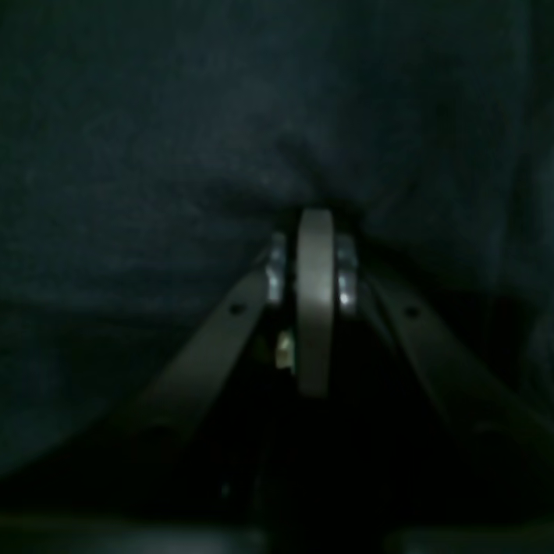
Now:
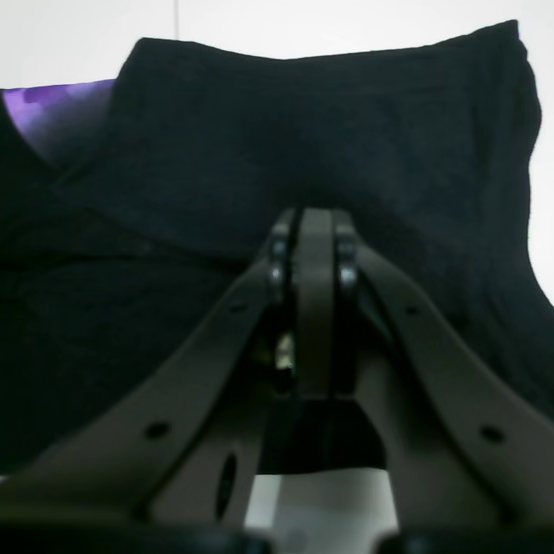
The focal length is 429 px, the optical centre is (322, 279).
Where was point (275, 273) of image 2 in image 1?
on the gripper
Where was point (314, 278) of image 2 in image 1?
moved
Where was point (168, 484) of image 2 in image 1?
on the gripper
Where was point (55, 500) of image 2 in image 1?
on the gripper
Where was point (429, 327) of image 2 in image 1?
on the gripper
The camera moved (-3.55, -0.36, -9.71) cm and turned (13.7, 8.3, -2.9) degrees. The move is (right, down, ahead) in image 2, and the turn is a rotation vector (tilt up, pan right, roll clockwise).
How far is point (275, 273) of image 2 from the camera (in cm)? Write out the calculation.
Match in image 1: it moves with the camera, so can't triangulate
Depth ~ 9.6 cm
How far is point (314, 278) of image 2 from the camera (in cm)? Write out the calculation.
Match in image 1: it moved, so can't triangulate
Depth ~ 9.5 cm
